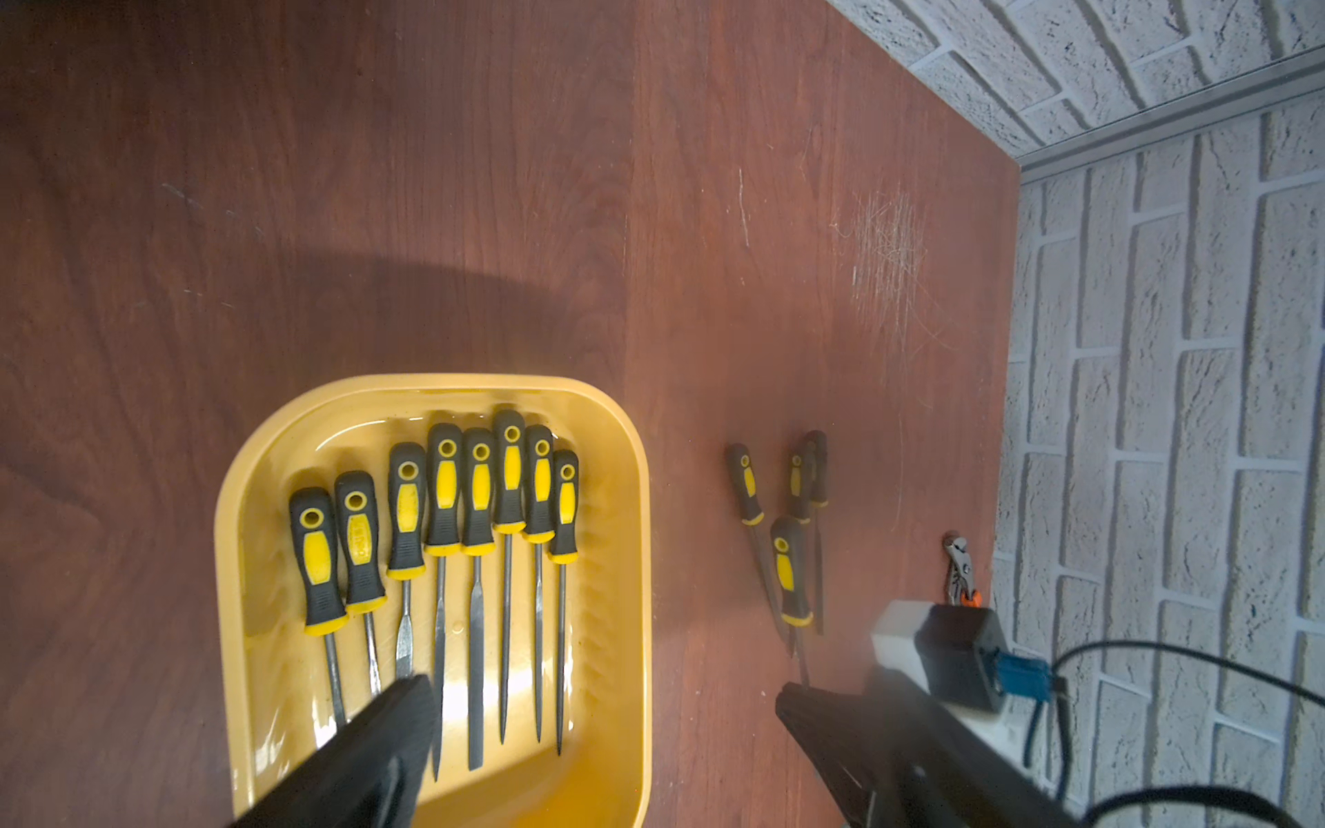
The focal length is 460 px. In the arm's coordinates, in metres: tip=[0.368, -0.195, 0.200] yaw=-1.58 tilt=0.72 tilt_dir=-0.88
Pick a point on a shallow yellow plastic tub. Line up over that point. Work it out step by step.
Shallow yellow plastic tub: pixel (337, 429)
Spot straight below the gripper: (466, 520)
Offset right in the picture ≈ -0.054 m
Offset up in the picture ≈ 0.046 m
Picture right, in the arm's axes = (cos(yaw), sin(yaw)) = (cos(-1.58), sin(-1.58)) = (-0.009, -1.000)
Picture up, in the arm's axes = (-sin(yaw), cos(yaw)) = (1.000, -0.009)
Move = offset right × picture right + offset up × picture up = -0.054 × (-0.009, -1.000) + 0.046 × (1.000, -0.009) = (0.046, 0.054) m
Goal = tip + move = (0.368, -0.195) + (0.046, 0.054) = (0.414, -0.141) m
Length of the move = √(0.046² + 0.054²) = 0.071 m
Lined up to begin with (within 0.02 m)? 0.071 ≥ 0.02, so no
